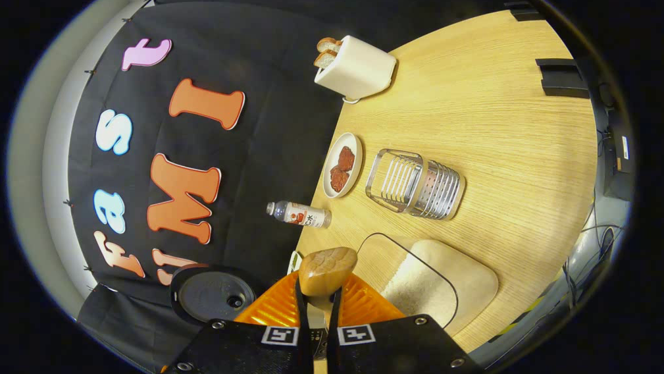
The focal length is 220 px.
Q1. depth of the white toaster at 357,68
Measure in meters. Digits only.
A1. 0.403

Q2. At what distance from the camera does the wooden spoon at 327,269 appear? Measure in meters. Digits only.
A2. 0.102

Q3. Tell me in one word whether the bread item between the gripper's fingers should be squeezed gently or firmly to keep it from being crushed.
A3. Gently

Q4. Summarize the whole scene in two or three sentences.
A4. A robot gripper with orange fingers holds a piece of bread near a light wooden table. On the table are a white toaster with bread in it, a plate of reddish-brown food, a metal wire basket and a small bottle. Colorful cut-out letters are attached to a black cloth backdrop.

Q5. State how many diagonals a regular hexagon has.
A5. A regular hexagon has nine diagonals.

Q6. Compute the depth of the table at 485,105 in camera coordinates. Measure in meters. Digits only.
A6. 0.218

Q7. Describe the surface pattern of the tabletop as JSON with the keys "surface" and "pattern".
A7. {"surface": "tabletop", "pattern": "wood grain"}

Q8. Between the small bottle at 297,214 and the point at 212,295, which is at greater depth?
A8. small bottle

